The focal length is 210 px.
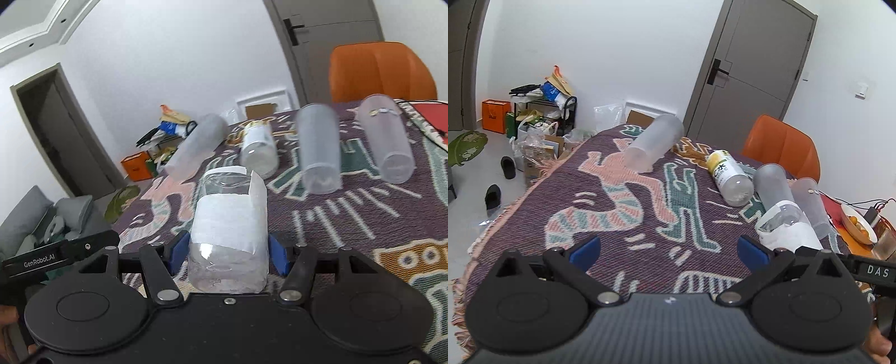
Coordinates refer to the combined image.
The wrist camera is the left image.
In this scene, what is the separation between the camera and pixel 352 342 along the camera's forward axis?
3.2 cm

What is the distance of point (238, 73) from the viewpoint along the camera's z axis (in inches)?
60.20

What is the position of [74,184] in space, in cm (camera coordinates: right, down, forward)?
(-234.1, -2.1, 252.9)

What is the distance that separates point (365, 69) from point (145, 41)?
5.897 feet

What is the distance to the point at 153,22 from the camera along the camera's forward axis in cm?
133.4

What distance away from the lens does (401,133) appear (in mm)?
206

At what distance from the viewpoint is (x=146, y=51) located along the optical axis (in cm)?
152.5

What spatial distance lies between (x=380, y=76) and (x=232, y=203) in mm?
810

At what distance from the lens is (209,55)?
1.48m

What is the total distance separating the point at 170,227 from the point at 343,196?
261 millimetres

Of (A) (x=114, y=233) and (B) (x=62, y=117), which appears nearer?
(A) (x=114, y=233)

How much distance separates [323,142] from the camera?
25.9cm

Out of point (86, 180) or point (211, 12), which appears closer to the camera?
point (211, 12)

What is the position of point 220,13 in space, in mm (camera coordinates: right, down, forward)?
(-76, -1347, 1219)

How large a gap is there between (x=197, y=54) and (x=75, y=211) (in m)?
1.59

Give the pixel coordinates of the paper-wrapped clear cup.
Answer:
[228,224]

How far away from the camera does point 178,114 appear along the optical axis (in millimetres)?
1825

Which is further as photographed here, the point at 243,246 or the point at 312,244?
the point at 312,244
